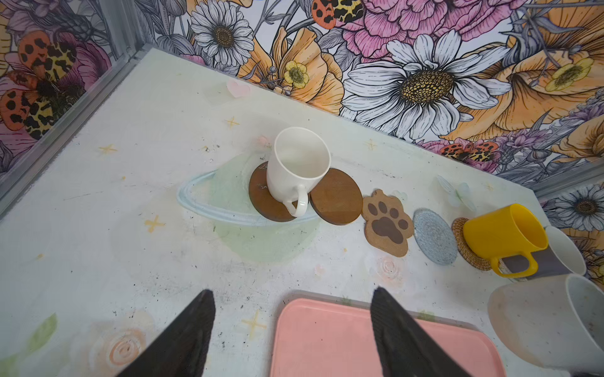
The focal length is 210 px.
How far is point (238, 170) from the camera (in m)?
0.374
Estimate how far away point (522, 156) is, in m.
0.599
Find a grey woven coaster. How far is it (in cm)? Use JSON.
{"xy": [435, 238], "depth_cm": 43.5}
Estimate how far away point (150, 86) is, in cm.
40.0
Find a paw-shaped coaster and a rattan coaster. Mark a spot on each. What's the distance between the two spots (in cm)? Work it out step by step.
Paw-shaped coaster: pixel (388, 226), depth ≈ 41.0 cm
Rattan coaster: pixel (481, 263), depth ≈ 44.2 cm
Offset in the image plane ≈ 22.2 cm
Depth offset = 44.2 - 41.0 = 3.2 cm
Total distance = √(offset in the image plane² + depth offset²) = √(22.2² + 3.2²) = 22.4 cm
